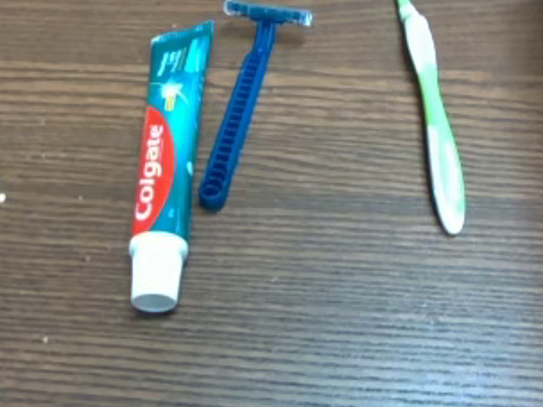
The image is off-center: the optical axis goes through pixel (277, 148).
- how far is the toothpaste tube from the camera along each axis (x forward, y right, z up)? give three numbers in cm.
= (26.8, -4.5, 4.6)
